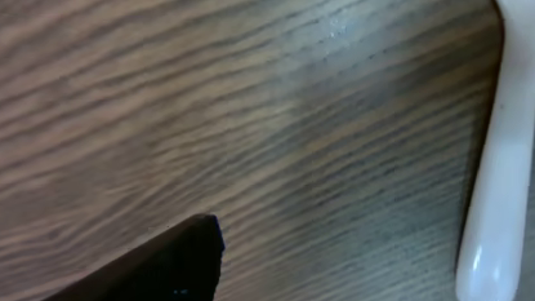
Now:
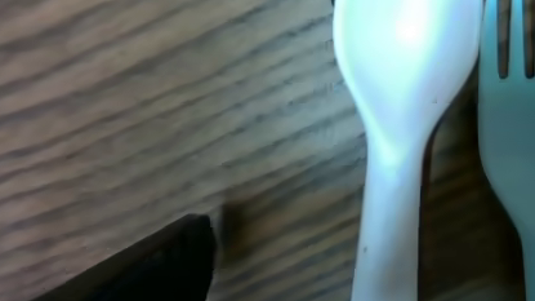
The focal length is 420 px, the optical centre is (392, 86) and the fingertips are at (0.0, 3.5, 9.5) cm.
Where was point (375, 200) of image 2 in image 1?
[511, 72]
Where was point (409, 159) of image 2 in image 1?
out of view
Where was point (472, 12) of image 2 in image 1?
out of view
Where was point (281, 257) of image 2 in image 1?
[425, 119]
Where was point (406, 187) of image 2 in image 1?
out of view
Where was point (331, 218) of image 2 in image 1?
[462, 92]
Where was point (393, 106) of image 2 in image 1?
[530, 1]
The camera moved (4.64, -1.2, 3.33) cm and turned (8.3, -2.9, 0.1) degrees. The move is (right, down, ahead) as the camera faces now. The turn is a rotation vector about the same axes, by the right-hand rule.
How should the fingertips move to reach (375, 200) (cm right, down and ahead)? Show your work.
Match in image 1: (511, 72)
Lens distortion: small
Corrected for the turn = (511, 72) rotated by (-8.3, 2.9, -0.1) degrees = (535, 133)
Parallax in x = 535 − 375 = 160 px
Pixels from centre = 535 − 392 = 143 px
Depth = (focal length × move right − pixels from centre × move ahead) ÷ parallax = (420 × 4.64 − 143 × 3.33) ÷ 160 = (1948.8 − 476.19) ÷ 160 = 1472.61 ÷ 160 = 9.2 cm
Right of the camera = (x − centre x) × depth ÷ focal length = (375 − 392) × 9.2 ÷ 420 = -0.4 cm
Down from the camera = (y − centre y) × depth ÷ focal length = (200 − 86) × 9.2 ÷ 420 = 2.5 cm
Offset = (right, down, depth) − fingertips = (-0.4, 2.5, 9.2) − (0.0, 3.5, 9.5) = (-0.4, -1.0, -0.3) cm
Would closing now pinch that exact spot? maybe
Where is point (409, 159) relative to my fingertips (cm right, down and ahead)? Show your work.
Match in image 1: out of view, so can't triangulate
Depth ≈ 9.3 cm
Right of the camera = (x − centre x) × depth ÷ focal length = (409 − 392) × 9.3 ÷ 420 = 0.4 cm
Down from the camera = (y − centre y) × depth ÷ focal length = (159 − 86) × 9.3 ÷ 420 = 1.6 cm
Offset = (right, down, depth) − fingertips = (0.4, 1.6, 9.3) − (0.0, 3.5, 9.5) = (0.4, -1.9, -0.2) cm
Would closing now pinch that exact spot? maybe
